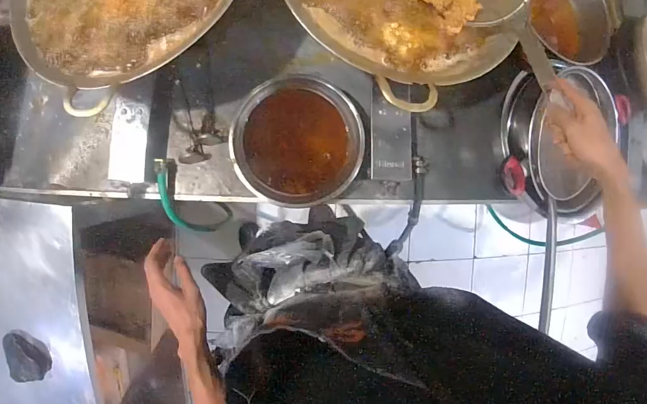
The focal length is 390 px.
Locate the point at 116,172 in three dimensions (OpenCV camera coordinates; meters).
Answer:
(-0.420, -0.051, 0.696)

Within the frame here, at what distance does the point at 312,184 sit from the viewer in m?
0.738

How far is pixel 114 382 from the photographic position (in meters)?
1.105

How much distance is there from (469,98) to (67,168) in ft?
2.991

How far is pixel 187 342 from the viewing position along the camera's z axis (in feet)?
1.617

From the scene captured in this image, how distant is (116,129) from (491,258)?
153.8 centimetres

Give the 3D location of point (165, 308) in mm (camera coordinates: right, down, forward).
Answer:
(-226, 154, 501)

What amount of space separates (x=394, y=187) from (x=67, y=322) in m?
0.690

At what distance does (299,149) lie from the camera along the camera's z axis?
74.2 centimetres

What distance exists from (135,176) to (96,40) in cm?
28.1

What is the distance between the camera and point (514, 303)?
1.694 metres

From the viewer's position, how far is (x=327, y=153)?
2.432 feet

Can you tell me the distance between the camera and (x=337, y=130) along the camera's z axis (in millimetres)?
745

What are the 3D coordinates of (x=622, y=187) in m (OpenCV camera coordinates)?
(0.334, -0.008, 0.336)

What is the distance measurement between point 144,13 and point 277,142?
13.87 inches

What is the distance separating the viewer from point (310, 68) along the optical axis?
77.1 cm

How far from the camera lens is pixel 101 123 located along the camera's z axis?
0.739 m
